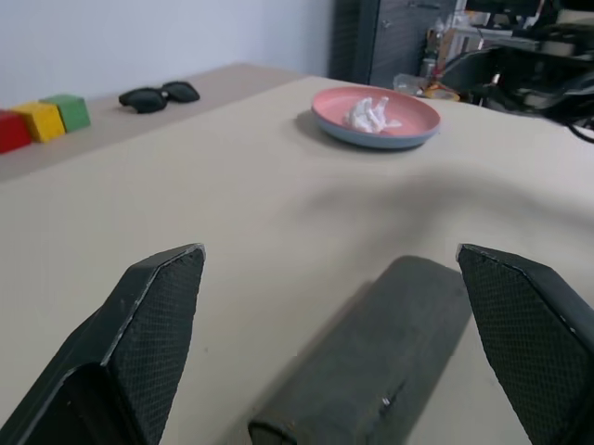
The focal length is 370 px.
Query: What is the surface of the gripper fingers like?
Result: The dark fingers have a fine, textured grid-like pattern on their inner faces.
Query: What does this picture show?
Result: A gripper's two dark fingers are over a pale tabletop with a dark grey oblong object between them, while sunglasses, colored blocks and a pink and blue dish holding something white and crumpled sit farther back.
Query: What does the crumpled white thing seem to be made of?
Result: It looks like thin paper, such as a tissue or napkin.
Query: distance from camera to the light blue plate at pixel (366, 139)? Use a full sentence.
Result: The camera's distance to the light blue plate at pixel (366, 139) comes out to 468 mm.
